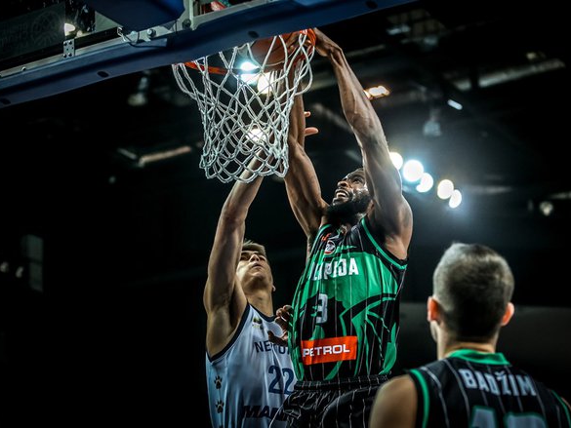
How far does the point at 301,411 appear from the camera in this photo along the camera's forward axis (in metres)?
3.70

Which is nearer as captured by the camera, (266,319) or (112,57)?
(112,57)

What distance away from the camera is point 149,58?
3.47m

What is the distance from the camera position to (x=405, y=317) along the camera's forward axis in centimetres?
961

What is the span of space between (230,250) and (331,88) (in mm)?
3953

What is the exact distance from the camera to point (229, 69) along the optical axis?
12.7 feet

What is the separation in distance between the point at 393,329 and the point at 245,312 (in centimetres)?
105

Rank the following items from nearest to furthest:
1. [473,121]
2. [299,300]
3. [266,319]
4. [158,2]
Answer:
[158,2], [299,300], [266,319], [473,121]

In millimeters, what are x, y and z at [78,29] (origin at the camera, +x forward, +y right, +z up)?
(3667, -891, 794)

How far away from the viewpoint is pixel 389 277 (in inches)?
153

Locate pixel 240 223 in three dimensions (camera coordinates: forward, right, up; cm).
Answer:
(466, -25, -5)

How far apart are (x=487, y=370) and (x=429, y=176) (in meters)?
6.07

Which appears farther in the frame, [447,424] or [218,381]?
[218,381]

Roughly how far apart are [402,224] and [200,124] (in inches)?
208

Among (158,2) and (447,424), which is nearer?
(447,424)

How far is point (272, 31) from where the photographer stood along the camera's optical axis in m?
3.28

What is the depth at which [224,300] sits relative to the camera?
15.1ft

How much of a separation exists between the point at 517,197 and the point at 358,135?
6033mm

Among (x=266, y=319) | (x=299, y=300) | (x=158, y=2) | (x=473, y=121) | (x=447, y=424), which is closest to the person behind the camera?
(x=447, y=424)

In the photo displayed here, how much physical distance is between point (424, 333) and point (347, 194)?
220 inches

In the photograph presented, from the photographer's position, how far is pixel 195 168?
971 cm

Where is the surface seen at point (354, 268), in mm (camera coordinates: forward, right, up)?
(3866, 316, -249)

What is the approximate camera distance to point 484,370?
2.40 m
